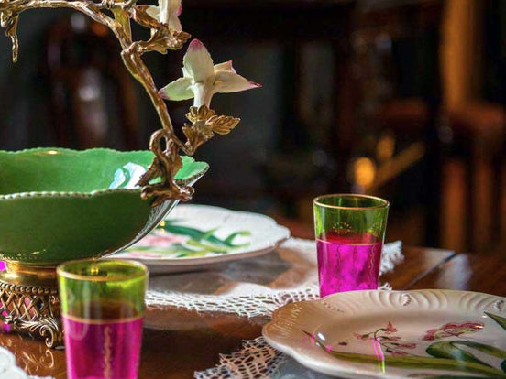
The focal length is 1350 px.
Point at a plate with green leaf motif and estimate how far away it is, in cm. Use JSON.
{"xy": [204, 239], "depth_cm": 167.9}
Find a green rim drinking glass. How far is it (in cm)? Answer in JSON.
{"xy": [102, 329], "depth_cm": 113.6}
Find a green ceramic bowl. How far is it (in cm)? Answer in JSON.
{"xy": [38, 200], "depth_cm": 126.6}
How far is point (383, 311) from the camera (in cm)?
134.8
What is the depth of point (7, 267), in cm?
136.1
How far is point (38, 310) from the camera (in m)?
1.328
